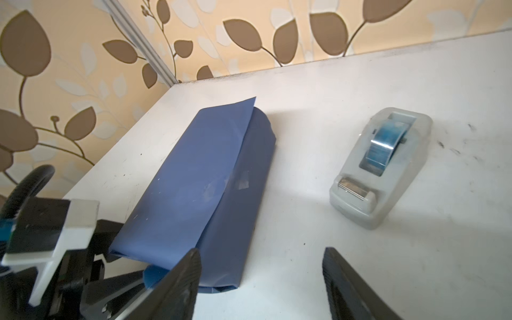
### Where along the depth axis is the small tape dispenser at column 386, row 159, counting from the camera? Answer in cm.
Around 16.7 cm.

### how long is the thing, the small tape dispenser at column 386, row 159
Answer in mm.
Looks like 120 mm.

